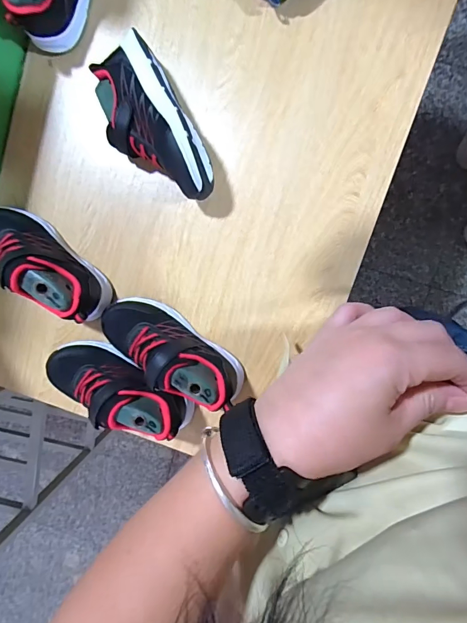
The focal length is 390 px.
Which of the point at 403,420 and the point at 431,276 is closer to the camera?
the point at 403,420

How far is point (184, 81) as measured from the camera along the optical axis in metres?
0.46

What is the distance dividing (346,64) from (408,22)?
0.08 m

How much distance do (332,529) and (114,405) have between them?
280 mm

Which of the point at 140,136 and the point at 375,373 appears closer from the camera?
the point at 375,373

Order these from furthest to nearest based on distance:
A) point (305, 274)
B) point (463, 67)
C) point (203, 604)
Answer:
point (463, 67)
point (305, 274)
point (203, 604)

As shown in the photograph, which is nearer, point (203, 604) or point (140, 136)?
point (203, 604)

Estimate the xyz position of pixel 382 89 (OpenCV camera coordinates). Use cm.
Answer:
(16.9, -25.3, 44.6)

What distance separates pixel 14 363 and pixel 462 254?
3.948 feet

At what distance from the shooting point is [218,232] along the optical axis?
48.8 centimetres

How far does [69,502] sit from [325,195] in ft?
4.76

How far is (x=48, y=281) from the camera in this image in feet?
1.44

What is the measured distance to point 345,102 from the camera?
0.45m

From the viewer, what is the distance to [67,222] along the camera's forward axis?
19.97 inches

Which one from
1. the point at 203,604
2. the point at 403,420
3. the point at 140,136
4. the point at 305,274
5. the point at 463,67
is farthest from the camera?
the point at 463,67

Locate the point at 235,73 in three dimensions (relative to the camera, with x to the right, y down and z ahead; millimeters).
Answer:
(2, -278, 457)

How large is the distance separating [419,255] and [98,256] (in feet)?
3.34

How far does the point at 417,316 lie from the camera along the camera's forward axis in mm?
1216

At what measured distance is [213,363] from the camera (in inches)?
17.81

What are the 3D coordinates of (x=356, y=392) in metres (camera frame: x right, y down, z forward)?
(0.065, 0.043, 0.205)

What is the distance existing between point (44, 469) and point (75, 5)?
1349mm

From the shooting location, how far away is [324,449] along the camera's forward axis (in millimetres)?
209

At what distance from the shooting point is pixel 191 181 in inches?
16.60
